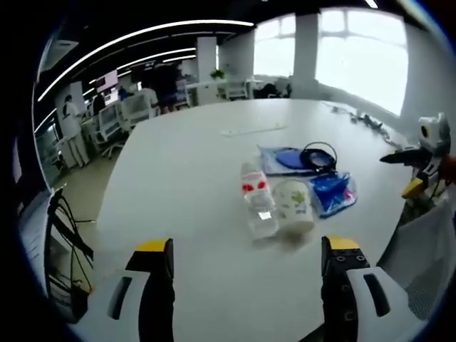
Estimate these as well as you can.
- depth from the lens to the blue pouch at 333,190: 29.6 centimeters
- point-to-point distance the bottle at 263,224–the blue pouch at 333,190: 18.5 centimeters
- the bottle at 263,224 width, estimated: 4.5 centimeters
